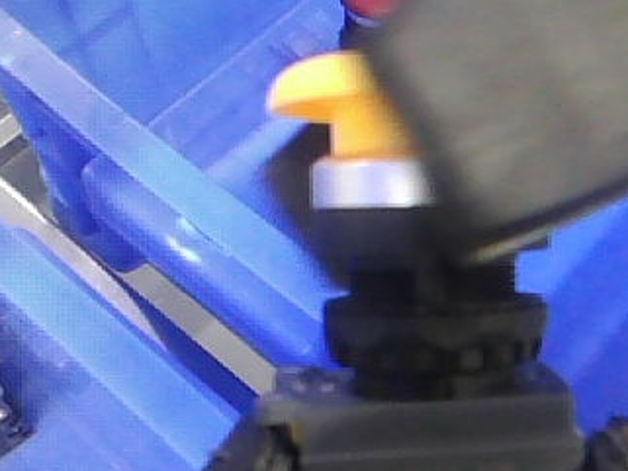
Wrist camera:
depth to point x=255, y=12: 0.52 m.
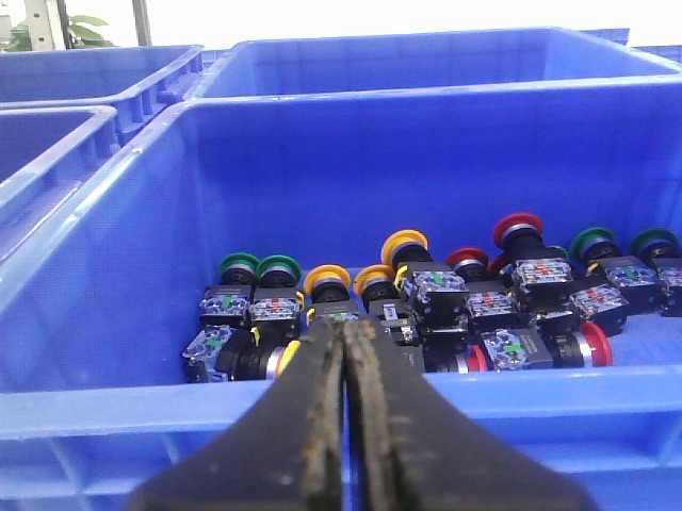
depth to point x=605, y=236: 0.45 m.
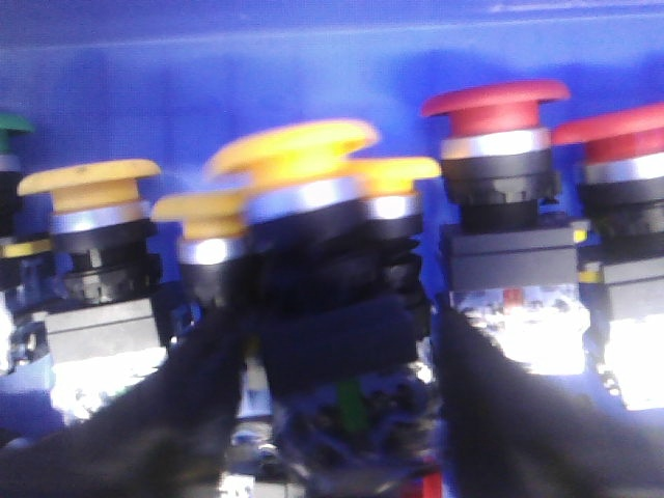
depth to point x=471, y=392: 0.08 m.
